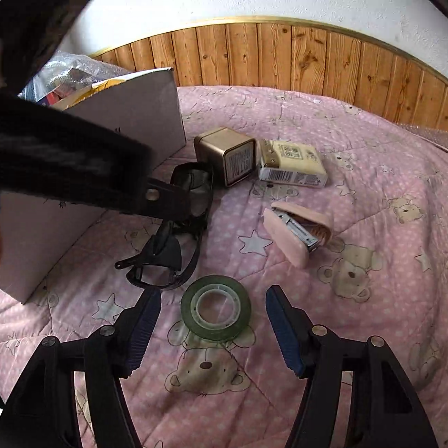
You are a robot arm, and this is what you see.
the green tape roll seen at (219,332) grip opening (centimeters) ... 5
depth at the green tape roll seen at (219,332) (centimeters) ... 13
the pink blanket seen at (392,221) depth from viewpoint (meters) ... 0.17
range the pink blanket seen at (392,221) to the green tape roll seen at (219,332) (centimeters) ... 21
